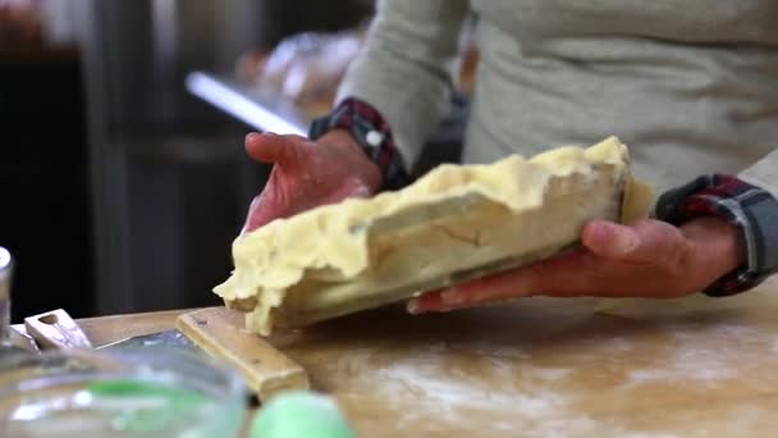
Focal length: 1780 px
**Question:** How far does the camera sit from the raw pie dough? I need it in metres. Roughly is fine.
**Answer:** 1.0

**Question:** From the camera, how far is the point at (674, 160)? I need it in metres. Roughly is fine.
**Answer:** 1.4

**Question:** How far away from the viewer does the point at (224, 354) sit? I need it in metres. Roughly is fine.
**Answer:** 1.1

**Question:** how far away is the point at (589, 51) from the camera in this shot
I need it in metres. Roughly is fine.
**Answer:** 1.4

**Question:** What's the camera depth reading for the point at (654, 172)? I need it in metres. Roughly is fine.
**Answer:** 1.4

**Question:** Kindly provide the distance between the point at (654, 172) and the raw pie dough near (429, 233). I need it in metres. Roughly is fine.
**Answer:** 0.4

